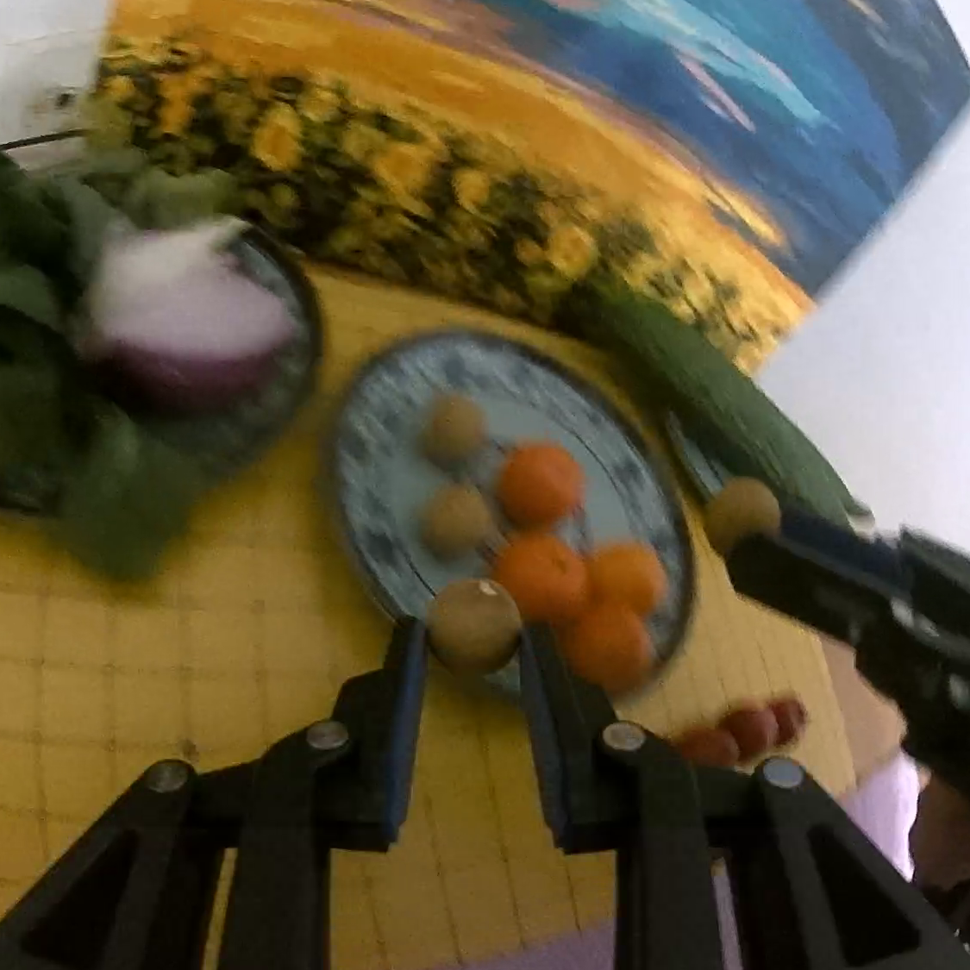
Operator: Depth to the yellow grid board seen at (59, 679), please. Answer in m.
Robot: 0.112 m
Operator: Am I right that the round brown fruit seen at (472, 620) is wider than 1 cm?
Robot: Yes
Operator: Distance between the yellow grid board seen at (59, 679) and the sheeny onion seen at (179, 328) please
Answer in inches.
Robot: 4.2 in
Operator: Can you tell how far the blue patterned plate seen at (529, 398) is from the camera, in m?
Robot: 0.258 m
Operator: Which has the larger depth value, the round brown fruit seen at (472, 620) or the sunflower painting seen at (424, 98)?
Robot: The sunflower painting
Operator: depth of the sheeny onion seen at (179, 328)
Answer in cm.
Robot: 12.7 cm
